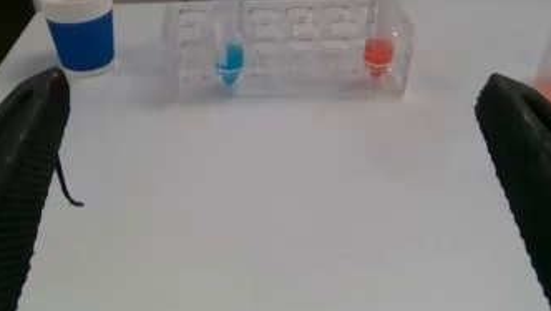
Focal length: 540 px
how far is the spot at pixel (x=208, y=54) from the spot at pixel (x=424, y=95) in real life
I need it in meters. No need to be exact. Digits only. 0.22
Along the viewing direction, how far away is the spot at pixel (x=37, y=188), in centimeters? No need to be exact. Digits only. 10
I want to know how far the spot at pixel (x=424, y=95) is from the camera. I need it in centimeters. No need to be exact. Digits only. 54
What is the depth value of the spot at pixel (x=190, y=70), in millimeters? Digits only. 513
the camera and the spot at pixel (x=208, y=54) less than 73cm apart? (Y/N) Y.
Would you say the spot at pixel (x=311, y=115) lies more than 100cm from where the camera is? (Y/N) N.
